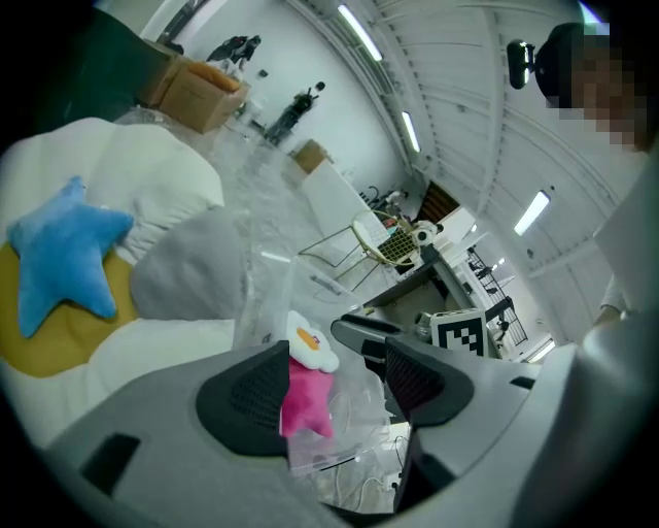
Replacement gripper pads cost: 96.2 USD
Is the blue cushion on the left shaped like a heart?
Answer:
No, it's shaped like a star.
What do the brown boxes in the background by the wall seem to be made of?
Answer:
Cardboard
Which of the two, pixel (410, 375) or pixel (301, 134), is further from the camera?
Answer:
That's pixel (301, 134).
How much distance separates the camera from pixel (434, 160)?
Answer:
The camera is 3.16 m from pixel (434, 160).
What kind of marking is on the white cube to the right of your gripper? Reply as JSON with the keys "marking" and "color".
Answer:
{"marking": "square fiducial-style pattern", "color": "black and white"}
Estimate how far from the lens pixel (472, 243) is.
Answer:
Estimated at 3.06 m.
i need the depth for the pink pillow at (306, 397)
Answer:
0.41 m.
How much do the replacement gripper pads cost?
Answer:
96.2 USD
